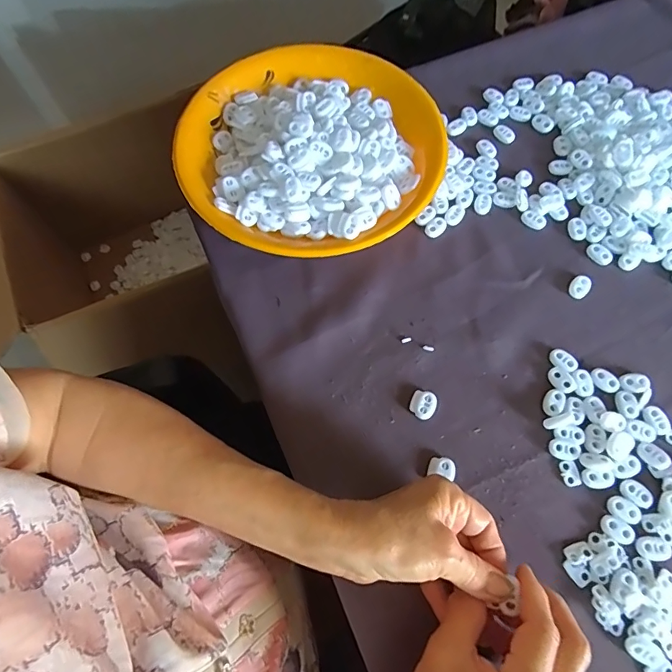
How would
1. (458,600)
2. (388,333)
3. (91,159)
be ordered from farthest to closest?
(91,159) > (388,333) > (458,600)

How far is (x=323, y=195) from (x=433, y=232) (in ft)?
0.354

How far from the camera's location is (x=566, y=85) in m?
0.485

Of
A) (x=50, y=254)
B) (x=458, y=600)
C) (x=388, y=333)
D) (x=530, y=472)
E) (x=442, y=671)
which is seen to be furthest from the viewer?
(x=50, y=254)

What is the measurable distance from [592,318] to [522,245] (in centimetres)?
8.9

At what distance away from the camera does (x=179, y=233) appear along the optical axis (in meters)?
1.016

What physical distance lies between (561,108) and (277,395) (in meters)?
0.416

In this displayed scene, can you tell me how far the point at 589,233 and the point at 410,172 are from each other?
175mm

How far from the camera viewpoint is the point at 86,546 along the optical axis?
23.0 centimetres

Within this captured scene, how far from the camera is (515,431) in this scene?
13.96 inches

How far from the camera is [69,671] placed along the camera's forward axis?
185 millimetres

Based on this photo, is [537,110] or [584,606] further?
[537,110]

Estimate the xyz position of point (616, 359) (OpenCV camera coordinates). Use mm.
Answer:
(234, 20, 379)

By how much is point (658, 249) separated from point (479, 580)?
335mm

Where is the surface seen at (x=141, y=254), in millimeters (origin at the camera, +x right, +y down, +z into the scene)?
(-438, -184, 1024)

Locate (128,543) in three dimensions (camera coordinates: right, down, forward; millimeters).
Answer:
(-127, 127, 280)

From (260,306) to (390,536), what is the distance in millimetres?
221

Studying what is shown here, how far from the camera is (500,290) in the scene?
0.401m

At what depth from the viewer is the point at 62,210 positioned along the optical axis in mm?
932

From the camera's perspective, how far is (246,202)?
15.46 inches

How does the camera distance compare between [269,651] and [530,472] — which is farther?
[530,472]

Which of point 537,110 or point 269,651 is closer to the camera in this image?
point 269,651

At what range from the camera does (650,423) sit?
1.157ft
